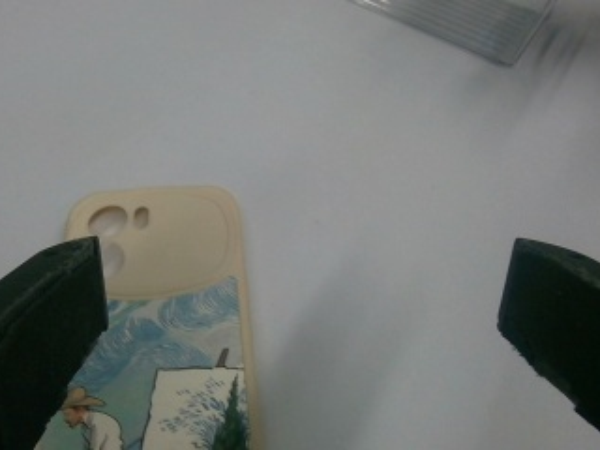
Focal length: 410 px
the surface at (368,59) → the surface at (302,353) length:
0.220 m
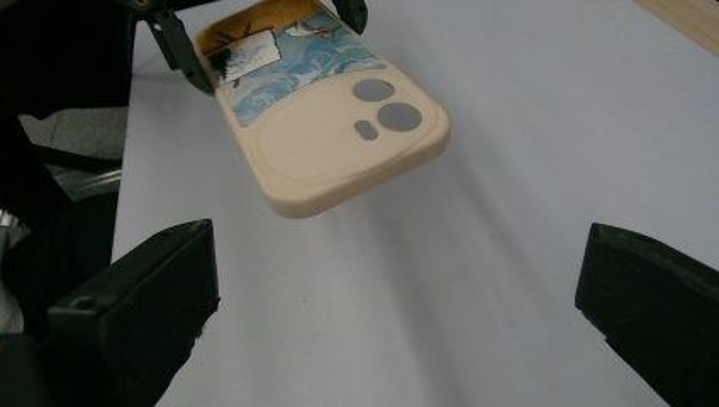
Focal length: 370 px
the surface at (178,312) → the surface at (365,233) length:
0.190 m
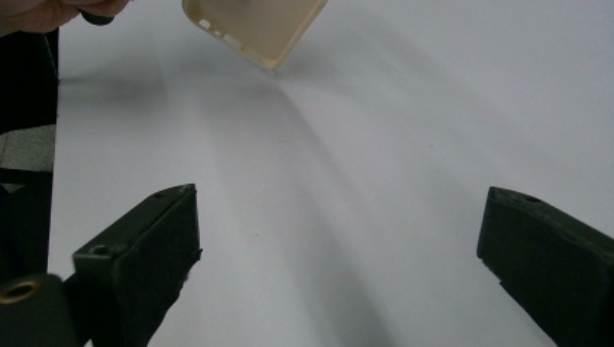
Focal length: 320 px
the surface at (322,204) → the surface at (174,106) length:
0.172 m
